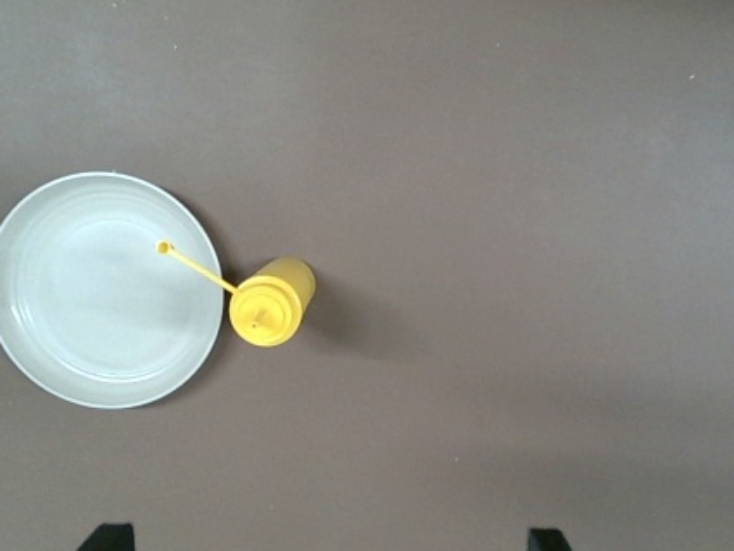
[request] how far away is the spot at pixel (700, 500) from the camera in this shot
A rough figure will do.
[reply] The spot at pixel (700, 500) sits about 0.60 meters away.
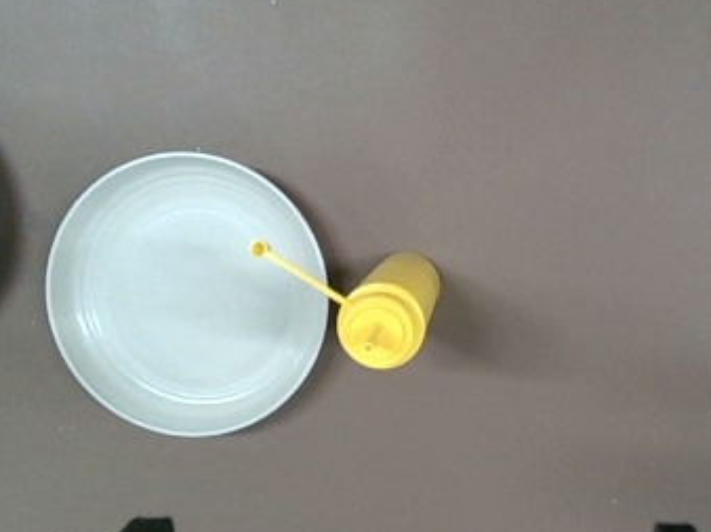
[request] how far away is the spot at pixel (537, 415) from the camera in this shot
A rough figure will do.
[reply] The spot at pixel (537, 415) sits about 0.58 meters away.
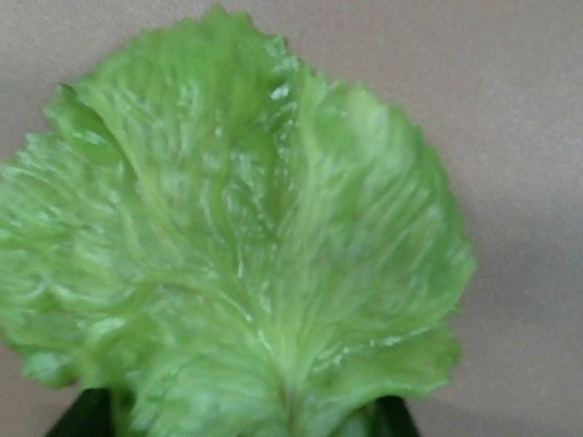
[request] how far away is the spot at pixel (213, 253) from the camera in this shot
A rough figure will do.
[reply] The spot at pixel (213, 253) sits about 0.12 meters away.
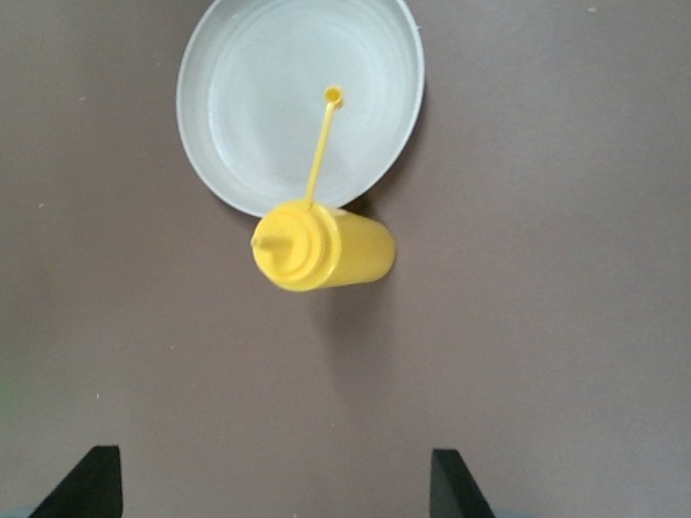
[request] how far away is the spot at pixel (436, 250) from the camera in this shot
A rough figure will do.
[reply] The spot at pixel (436, 250) sits about 0.39 meters away.
